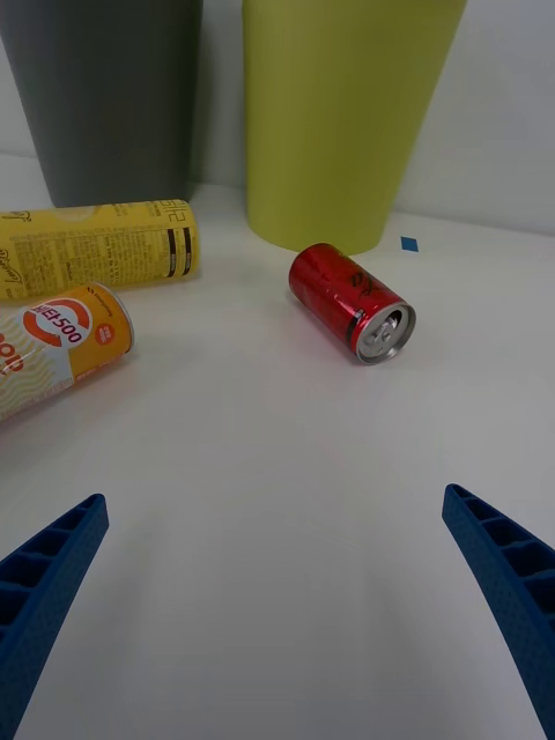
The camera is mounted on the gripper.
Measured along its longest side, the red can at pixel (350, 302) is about 110 millimetres.
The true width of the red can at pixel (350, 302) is 50 millimetres.
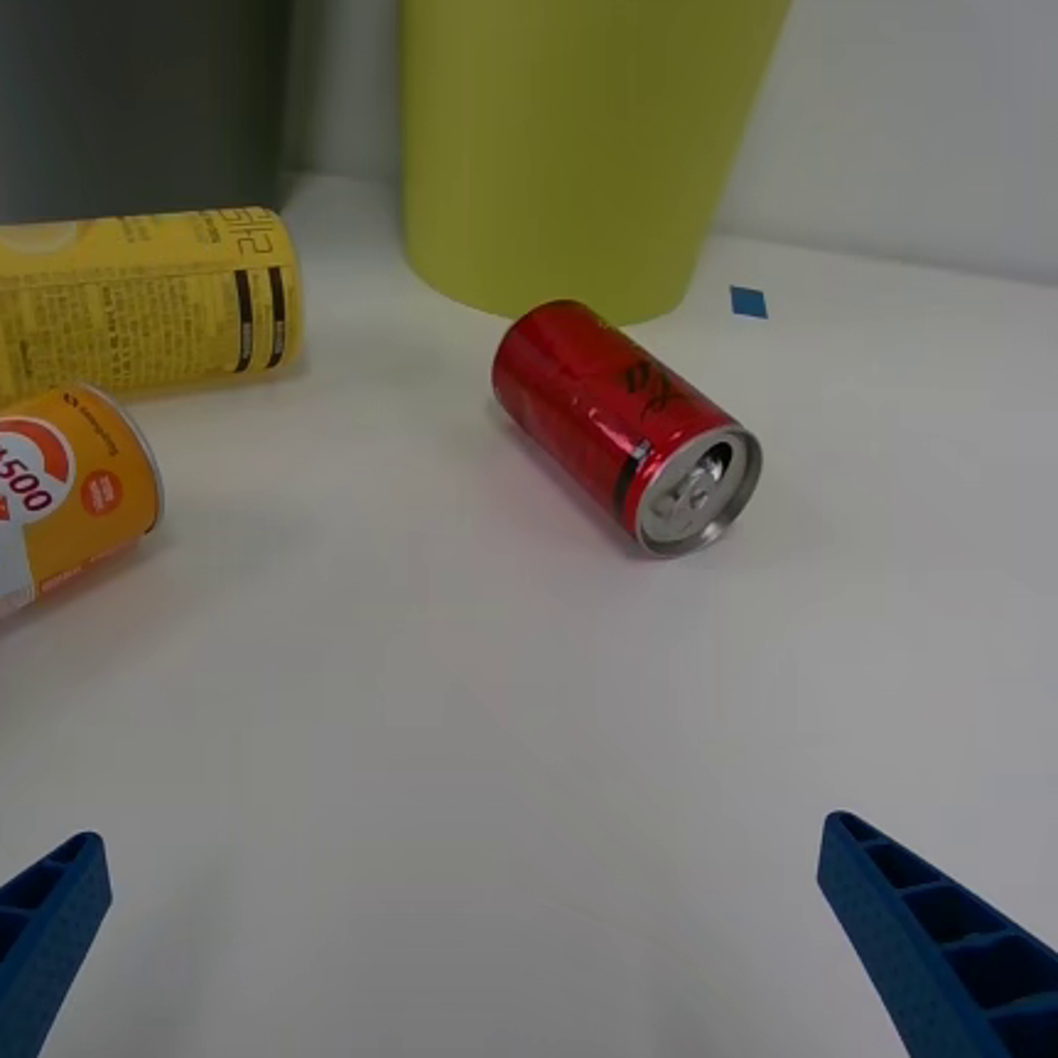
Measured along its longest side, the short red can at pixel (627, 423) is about 111 millimetres.
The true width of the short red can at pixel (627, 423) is 51 millimetres.
